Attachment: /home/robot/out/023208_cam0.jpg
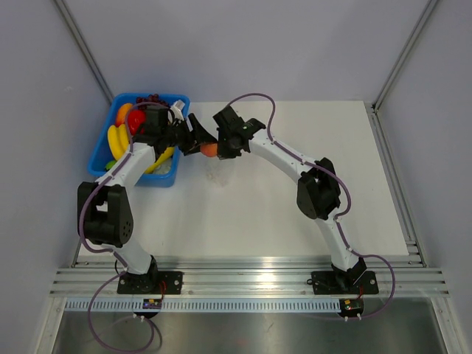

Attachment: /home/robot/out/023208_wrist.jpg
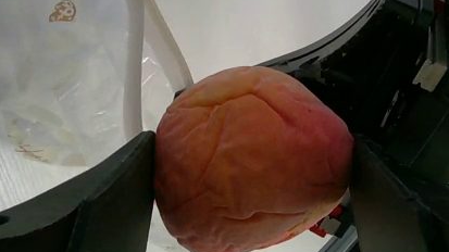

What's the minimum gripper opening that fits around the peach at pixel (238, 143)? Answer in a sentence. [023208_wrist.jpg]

A gripper closing on the peach at pixel (238, 143) needs an opening of about 6.2 centimetres.

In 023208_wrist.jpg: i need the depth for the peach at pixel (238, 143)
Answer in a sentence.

The estimated depth of the peach at pixel (238, 143) from the camera is 12.1 centimetres.

